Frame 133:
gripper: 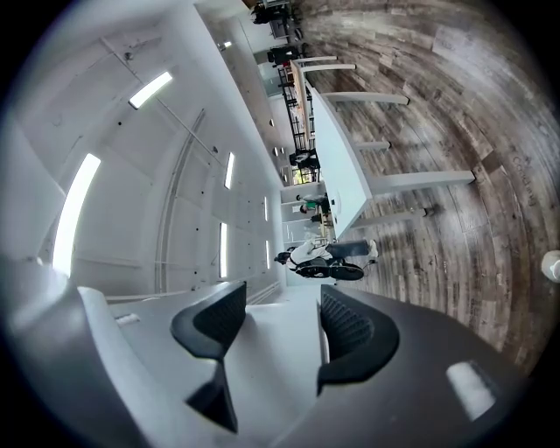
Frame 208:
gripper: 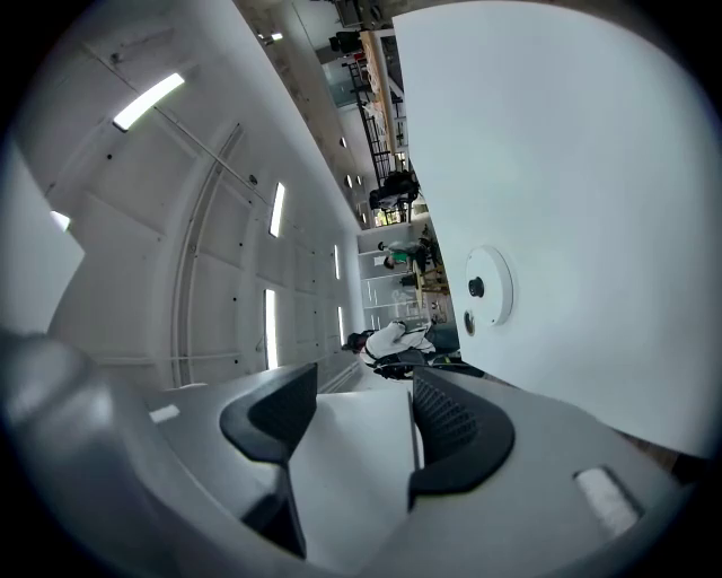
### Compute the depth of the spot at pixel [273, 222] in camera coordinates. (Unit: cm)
243 cm.

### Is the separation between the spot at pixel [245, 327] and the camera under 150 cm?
No.

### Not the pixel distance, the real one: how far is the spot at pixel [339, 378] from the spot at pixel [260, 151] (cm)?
544 cm.

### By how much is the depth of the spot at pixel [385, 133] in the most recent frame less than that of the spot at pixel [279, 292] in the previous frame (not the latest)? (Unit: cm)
383 cm.

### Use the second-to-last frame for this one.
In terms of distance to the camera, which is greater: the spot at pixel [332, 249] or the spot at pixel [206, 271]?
The spot at pixel [206, 271].

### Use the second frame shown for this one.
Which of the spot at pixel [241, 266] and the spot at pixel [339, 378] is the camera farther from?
The spot at pixel [339, 378].

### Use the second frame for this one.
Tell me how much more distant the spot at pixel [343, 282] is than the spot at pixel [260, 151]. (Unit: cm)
285 cm.

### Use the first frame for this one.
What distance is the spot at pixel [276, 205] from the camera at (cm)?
617 cm.

